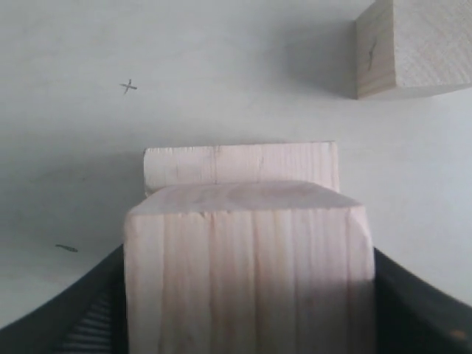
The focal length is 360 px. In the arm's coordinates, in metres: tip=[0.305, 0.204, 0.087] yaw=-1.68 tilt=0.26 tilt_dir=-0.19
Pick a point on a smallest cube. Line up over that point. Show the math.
Smallest cube: pixel (415, 42)
Where the gripper would land: (239, 264)
Error right in the image ≈ 0.085 m
Error up in the image ≈ 0.087 m
Image right, in the arm's axes = (cos(yaw), sin(yaw)) = (cos(-1.68), sin(-1.68)) = (-0.109, -0.994)
Image up, in the arm's axes = (-sin(yaw), cos(yaw)) = (0.994, -0.109)
Move = error right × image right + error up × image up = 0.085 × (-0.109, -0.994) + 0.087 × (0.994, -0.109) = (0.077, -0.094) m
Goal = tip + move = (0.305, 0.204) + (0.077, -0.094) = (0.382, 0.110) m
Length of the move = √(0.077² + (-0.094)²) = 0.122 m
Lined up to begin with (within 0.02 m)? 0.122 ≥ 0.02, so no
